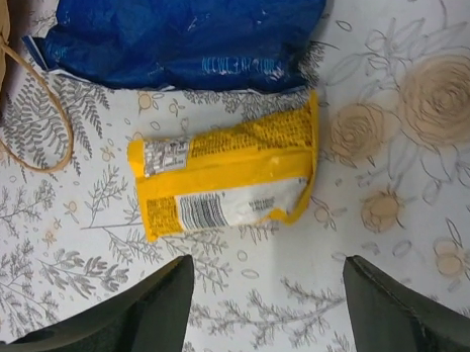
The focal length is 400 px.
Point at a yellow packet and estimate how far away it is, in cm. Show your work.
Pixel: (248, 173)
Edges: (222, 129), (245, 223)
Apparent size = √((245 - 222)² + (223 - 129)²) = 97 px
Actual size ≈ 5.1 cm
Distance from the camera = focal length × actual size / apparent size = 400 × 5.1 / 97 = 21.0 cm
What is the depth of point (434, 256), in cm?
17.7
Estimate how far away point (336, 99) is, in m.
0.192
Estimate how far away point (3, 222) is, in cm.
35.2
